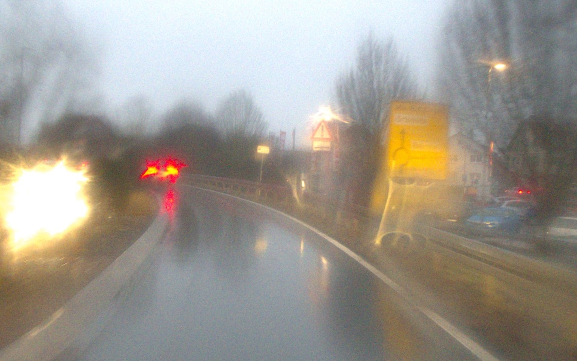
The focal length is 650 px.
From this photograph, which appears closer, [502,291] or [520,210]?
[502,291]

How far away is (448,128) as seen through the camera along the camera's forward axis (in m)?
15.4

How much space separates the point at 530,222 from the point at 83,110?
1014 cm

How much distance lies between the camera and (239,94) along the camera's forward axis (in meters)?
49.3

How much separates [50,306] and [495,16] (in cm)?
1009

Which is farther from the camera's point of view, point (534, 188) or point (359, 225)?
point (359, 225)

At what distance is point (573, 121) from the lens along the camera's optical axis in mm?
12266

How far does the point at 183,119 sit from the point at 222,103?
35.4ft

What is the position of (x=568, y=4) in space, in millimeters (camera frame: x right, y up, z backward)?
(4882, 2927, -11507)

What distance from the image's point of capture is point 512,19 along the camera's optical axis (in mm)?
12557

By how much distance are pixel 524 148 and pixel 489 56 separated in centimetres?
187

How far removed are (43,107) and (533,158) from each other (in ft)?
32.8

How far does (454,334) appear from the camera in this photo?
21.1 ft

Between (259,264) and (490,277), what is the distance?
25370mm

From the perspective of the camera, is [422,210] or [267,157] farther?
[422,210]

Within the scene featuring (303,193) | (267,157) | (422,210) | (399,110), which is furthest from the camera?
(422,210)

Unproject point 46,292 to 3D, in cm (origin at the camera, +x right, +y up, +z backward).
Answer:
(-262, -115, -702)

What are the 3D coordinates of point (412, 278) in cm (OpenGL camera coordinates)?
(179, -135, -957)

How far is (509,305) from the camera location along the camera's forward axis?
7557 mm

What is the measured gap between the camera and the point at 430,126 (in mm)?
15302

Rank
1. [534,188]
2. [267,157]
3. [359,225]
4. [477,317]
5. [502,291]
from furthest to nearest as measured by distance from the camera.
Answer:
1. [267,157]
2. [359,225]
3. [534,188]
4. [502,291]
5. [477,317]

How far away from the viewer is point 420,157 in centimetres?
1528

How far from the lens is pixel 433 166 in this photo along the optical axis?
15.4 m
